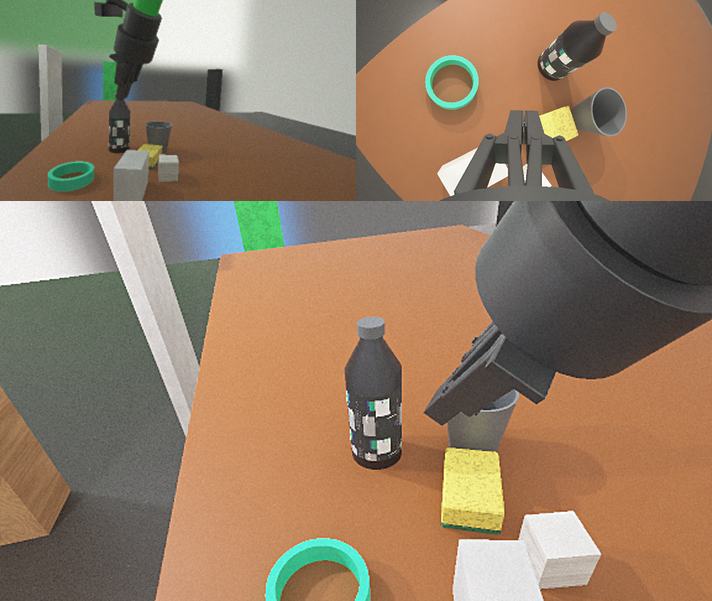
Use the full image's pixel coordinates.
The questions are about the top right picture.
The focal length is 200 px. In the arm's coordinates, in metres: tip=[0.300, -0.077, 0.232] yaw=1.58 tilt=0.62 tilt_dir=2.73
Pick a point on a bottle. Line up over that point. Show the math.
Bottle: pixel (575, 46)
Spot straight below the gripper: (491, 127)
Error right in the picture ≈ 0.095 m
Error up in the picture ≈ 0.113 m
Picture right, in the arm's axes = (cos(yaw), sin(yaw)) = (cos(1.58), sin(1.58)) = (-0.009, 1.000)
Picture up, in the arm's axes = (-sin(yaw), cos(yaw)) = (-1.000, -0.009)
Move = error right × picture right + error up × picture up = 0.095 × (-0.009, 1.000) + 0.113 × (-1.000, -0.009) = (-0.114, 0.094) m
Goal = tip + move = (0.300, -0.077) + (-0.114, 0.094) = (0.186, 0.017) m
Length of the move = √((-0.114)² + 0.094²) = 0.148 m
Lined up before the move (within 0.02 m)? 0.148 ≥ 0.02, so no
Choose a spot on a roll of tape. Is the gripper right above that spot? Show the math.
Roll of tape: pixel (451, 62)
Spot straight below the gripper: (491, 127)
Error right in the picture ≈ -0.085 m
Error up in the picture ≈ 0.110 m
Picture right, in the arm's axes = (cos(yaw), sin(yaw)) = (cos(1.58), sin(1.58)) = (-0.009, 1.000)
Picture up, in the arm's axes = (-sin(yaw), cos(yaw)) = (-1.000, -0.009)
Move = error right × picture right + error up × picture up = -0.085 × (-0.009, 1.000) + 0.110 × (-1.000, -0.009) = (-0.109, -0.086) m
Goal = tip + move = (0.300, -0.077) + (-0.109, -0.086) = (0.191, -0.163) m
Length of the move = √((-0.109)² + (-0.086)²) = 0.139 m
Lined up (within 0.02 m)? 0.139 ≥ 0.02, so no
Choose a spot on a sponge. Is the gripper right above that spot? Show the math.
Sponge: pixel (559, 123)
Spot straight below the gripper: (491, 127)
Error right in the picture ≈ 0.117 m
Error up in the picture ≈ 0.010 m
Picture right, in the arm's axes = (cos(yaw), sin(yaw)) = (cos(1.58), sin(1.58)) = (-0.009, 1.000)
Picture up, in the arm's axes = (-sin(yaw), cos(yaw)) = (-1.000, -0.009)
Move = error right × picture right + error up × picture up = 0.117 × (-0.009, 1.000) + 0.010 × (-1.000, -0.009) = (-0.011, 0.117) m
Goal = tip + move = (0.300, -0.077) + (-0.011, 0.117) = (0.289, 0.040) m
Length of the move = √((-0.011)² + 0.117²) = 0.118 m
Lined up (within 0.02 m)? 0.118 ≥ 0.02, so no
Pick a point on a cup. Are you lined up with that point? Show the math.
Cup: pixel (603, 113)
Spot straight below the gripper: (491, 127)
Error right in the picture ≈ 0.223 m
Error up in the picture ≈ 0.035 m
Picture right, in the arm's axes = (cos(yaw), sin(yaw)) = (cos(1.58), sin(1.58)) = (-0.009, 1.000)
Picture up, in the arm's axes = (-sin(yaw), cos(yaw)) = (-1.000, -0.009)
Move = error right × picture right + error up × picture up = 0.223 × (-0.009, 1.000) + 0.035 × (-1.000, -0.009) = (-0.037, 0.223) m
Goal = tip + move = (0.300, -0.077) + (-0.037, 0.223) = (0.263, 0.146) m
Length of the move = √((-0.037)² + 0.223²) = 0.226 m
Lined up (within 0.02 m)? 0.226 ≥ 0.02, so no
